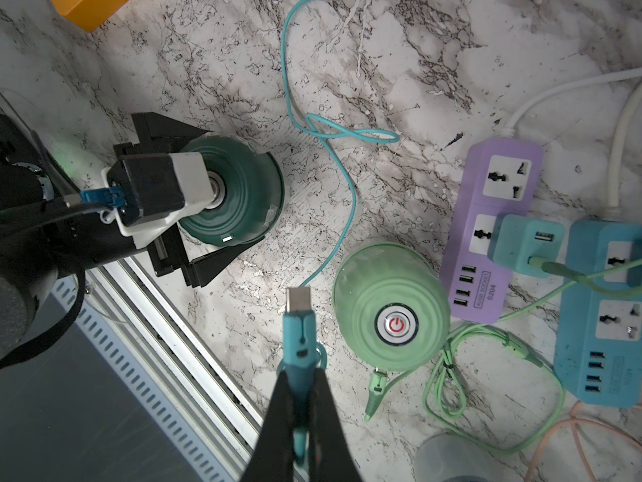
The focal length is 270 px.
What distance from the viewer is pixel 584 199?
280 mm

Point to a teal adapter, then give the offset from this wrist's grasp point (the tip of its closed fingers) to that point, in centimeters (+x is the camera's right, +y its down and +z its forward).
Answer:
(526, 246), offset (16.0, -4.5, 11.9)

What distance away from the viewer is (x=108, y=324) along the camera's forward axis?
0.342m

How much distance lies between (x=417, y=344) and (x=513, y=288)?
16.7 cm

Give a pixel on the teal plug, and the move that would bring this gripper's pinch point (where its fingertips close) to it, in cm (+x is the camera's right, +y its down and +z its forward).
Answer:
(299,321), offset (0.0, -2.6, -1.8)

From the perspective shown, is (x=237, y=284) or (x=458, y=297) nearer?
(x=458, y=297)

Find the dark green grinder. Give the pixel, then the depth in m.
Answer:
(236,196), 0.189 m

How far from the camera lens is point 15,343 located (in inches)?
5.09

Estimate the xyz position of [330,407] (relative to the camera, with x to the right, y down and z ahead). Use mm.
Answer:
(2, 43, 77)

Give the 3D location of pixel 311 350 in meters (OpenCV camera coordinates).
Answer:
(-0.003, 0.030, 0.081)

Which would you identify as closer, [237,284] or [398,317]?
[398,317]

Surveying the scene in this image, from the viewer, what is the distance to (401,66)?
0.900 ft

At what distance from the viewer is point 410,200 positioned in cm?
29.2

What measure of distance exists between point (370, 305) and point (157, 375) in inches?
12.56

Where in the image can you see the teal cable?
[354,201]

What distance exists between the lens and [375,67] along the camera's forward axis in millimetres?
276

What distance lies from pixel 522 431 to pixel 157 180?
0.420 metres

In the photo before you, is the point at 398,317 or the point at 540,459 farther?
the point at 540,459

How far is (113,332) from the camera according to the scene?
34.3 cm

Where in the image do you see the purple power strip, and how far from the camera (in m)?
(492, 233), 0.260 m

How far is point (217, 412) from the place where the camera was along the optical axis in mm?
349

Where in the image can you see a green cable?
[555,267]

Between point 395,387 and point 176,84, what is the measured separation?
1.349 feet
